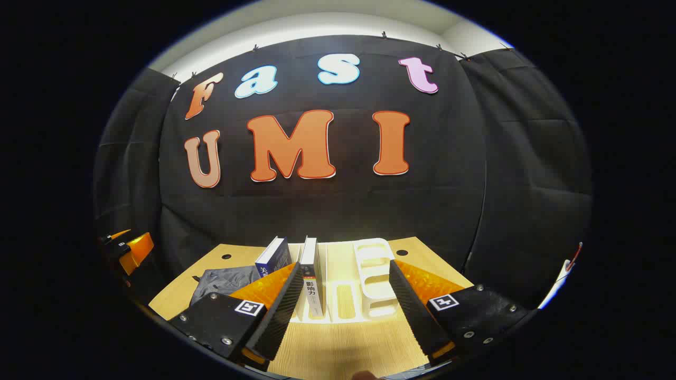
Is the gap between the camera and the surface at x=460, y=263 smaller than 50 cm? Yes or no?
no
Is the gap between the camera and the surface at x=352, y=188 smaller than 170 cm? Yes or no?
yes
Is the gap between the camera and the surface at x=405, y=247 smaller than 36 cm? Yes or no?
no
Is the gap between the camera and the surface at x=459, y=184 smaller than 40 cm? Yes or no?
no
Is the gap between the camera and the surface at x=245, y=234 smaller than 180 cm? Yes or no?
yes
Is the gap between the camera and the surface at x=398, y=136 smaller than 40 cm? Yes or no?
no
